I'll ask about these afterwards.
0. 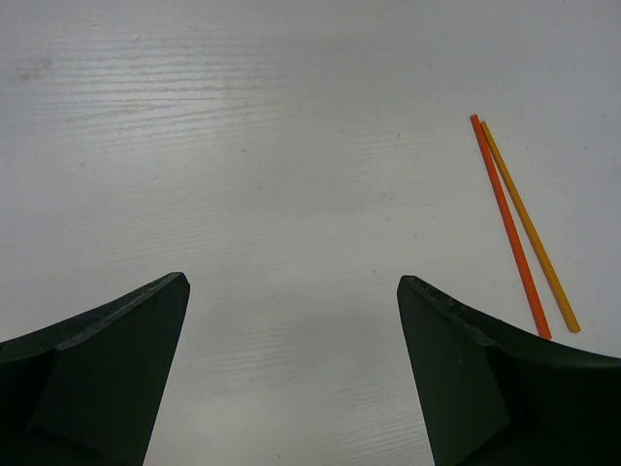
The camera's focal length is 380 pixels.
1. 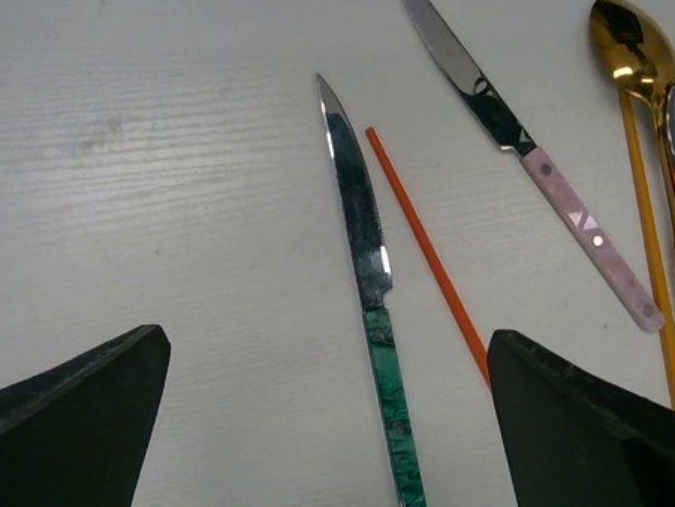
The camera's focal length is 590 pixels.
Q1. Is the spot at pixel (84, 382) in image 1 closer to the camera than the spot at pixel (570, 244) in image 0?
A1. Yes.

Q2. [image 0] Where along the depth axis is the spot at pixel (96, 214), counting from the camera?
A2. 24.3 centimetres.

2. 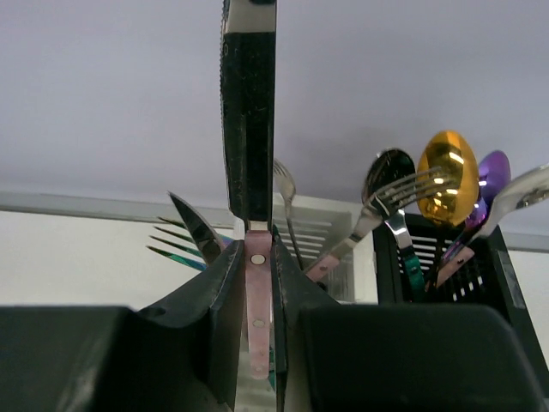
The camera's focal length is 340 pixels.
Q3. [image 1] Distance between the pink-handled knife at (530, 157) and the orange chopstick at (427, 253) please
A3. 7.4 centimetres.

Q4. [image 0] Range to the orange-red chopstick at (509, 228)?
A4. 28.8 centimetres.

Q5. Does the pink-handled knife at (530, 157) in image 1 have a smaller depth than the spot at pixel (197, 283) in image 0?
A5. No.

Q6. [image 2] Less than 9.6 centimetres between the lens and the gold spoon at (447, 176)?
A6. No.

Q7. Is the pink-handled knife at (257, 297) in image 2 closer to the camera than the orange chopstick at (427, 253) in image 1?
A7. Yes.

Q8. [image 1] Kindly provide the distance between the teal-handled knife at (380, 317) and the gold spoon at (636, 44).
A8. 19.7 centimetres.

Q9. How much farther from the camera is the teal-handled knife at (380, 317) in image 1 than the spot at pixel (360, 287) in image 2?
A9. 4.9 centimetres.

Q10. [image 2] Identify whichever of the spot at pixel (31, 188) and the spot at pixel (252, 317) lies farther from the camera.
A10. The spot at pixel (31, 188).

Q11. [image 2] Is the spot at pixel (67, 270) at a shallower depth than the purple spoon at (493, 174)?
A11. No.

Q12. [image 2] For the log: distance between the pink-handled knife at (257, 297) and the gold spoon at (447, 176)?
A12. 16.6 centimetres.

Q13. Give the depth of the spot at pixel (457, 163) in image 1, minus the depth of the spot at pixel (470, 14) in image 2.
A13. 7.5 centimetres.

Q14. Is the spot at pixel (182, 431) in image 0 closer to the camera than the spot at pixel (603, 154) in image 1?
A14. Yes.

